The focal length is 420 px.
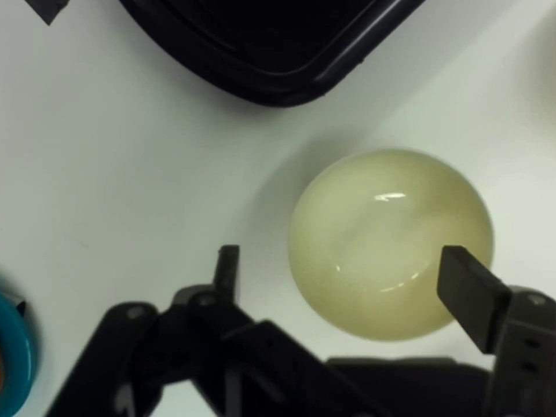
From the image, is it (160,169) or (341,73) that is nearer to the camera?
(341,73)

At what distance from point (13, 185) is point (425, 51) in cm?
22.7

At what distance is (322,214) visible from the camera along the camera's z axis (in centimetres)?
20.5

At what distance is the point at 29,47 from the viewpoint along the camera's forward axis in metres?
0.220

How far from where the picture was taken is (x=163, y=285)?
0.755 feet

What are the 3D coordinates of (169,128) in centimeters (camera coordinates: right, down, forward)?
(-5.6, -4.2, 21.7)

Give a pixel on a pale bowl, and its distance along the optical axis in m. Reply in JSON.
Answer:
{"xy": [377, 237], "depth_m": 0.205}

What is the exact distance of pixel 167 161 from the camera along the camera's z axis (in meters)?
0.220

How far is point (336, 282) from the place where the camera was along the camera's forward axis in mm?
205

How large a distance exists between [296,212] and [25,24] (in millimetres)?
174

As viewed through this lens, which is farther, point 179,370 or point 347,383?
point 179,370

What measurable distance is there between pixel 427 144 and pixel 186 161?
0.119m

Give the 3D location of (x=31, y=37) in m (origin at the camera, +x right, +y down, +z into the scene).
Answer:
(-0.130, -0.091, 0.219)

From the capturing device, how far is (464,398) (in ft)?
0.286

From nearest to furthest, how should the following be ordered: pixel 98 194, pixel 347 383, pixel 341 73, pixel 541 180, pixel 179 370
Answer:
1. pixel 347 383
2. pixel 179 370
3. pixel 341 73
4. pixel 541 180
5. pixel 98 194

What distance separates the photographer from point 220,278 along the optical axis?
132 mm

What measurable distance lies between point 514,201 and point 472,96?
5.3 centimetres

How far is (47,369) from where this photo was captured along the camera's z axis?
246mm
